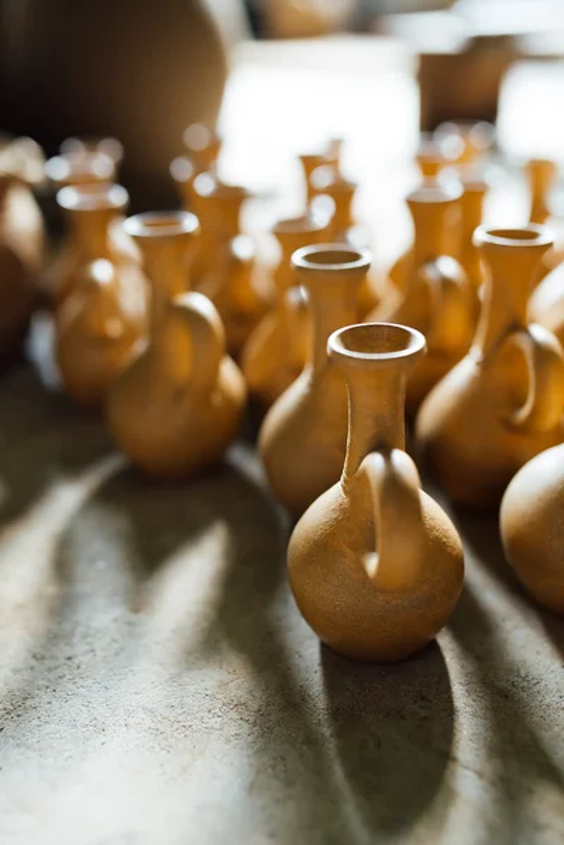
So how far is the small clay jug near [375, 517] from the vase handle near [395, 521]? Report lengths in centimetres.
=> 1.1 centimetres or so.
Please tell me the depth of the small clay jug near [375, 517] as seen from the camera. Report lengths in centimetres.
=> That's 54.7 centimetres.
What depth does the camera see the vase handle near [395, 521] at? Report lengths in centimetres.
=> Somewhere near 53.8 centimetres.
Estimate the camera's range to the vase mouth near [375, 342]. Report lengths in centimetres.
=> Around 58.6 centimetres.
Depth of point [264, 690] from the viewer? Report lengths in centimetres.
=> 59.8 centimetres.
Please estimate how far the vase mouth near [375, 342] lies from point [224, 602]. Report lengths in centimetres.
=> Roughly 16.1 centimetres.
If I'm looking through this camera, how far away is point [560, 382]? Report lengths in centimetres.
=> I'd say 64.3 centimetres.
